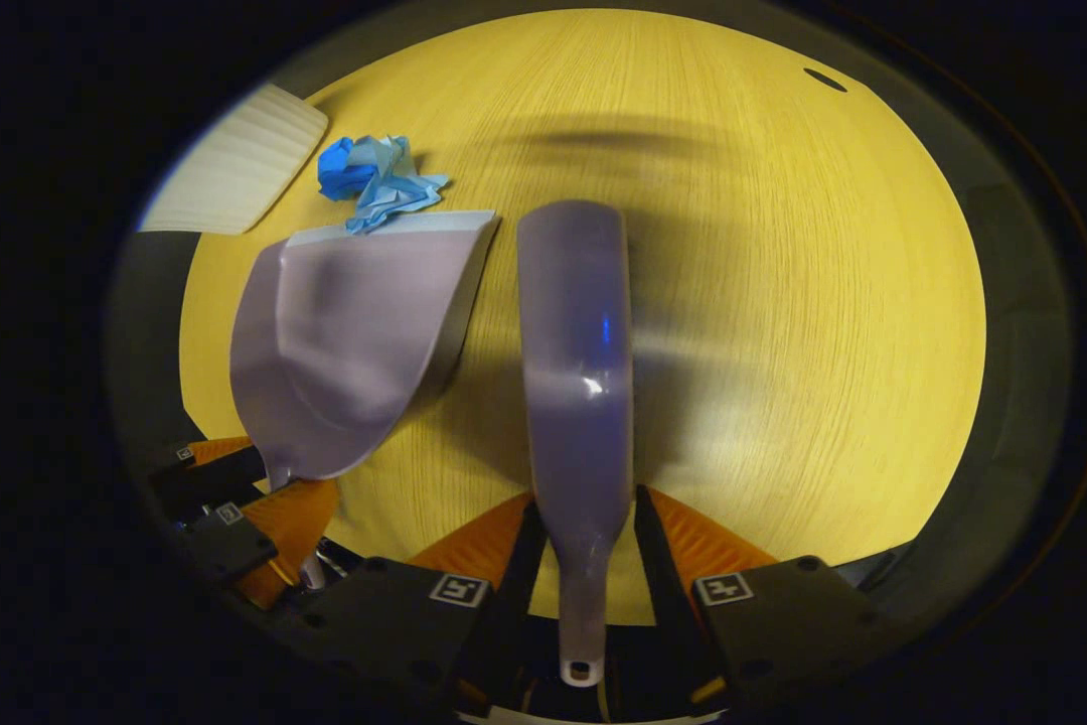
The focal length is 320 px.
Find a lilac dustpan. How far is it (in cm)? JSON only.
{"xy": [574, 268], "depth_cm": 10.2}
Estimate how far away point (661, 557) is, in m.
0.085
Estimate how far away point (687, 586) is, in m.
0.068
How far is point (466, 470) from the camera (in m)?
0.164
